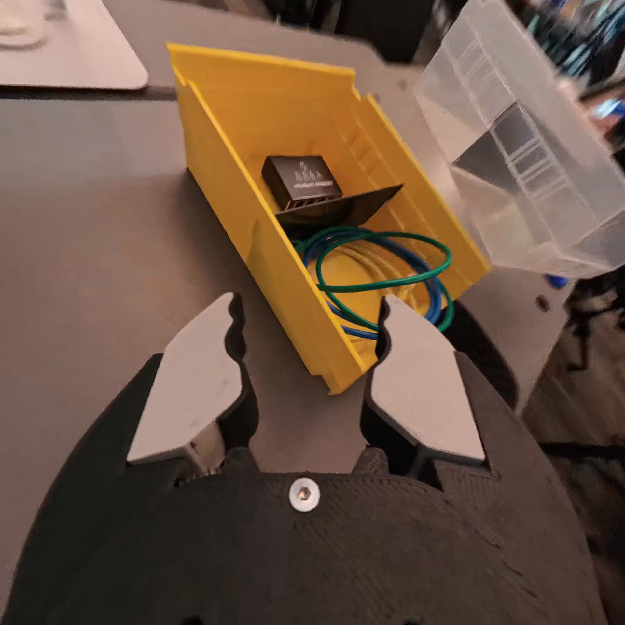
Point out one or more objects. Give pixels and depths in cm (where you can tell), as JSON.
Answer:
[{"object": "clear bin", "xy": [527, 162]}, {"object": "small black switch", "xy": [301, 181], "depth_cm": 31.1}, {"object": "yellow bin", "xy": [233, 189], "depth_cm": 21.2}, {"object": "black divider", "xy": [341, 209], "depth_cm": 27.8}]

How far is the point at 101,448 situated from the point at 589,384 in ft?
8.948

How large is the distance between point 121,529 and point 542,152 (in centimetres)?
34.0

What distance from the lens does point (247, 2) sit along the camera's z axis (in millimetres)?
1746

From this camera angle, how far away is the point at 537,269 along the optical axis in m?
0.286

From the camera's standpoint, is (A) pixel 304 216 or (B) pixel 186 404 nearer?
(B) pixel 186 404

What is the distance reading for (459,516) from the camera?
0.047 meters

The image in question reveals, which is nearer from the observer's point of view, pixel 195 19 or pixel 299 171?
pixel 299 171

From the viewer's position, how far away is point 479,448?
6.1 cm

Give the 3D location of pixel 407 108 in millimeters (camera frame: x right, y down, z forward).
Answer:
(208, -449, 576)

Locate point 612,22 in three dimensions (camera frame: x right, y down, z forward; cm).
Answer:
(369.8, -356.6, 323.0)

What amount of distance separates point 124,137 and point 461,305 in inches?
17.75

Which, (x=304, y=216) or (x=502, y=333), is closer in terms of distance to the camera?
(x=304, y=216)

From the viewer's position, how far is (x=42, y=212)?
0.213 metres

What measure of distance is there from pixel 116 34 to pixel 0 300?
0.335 m

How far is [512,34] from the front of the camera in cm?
24.0

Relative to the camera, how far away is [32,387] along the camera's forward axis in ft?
0.577

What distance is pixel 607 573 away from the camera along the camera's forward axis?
1.325 m
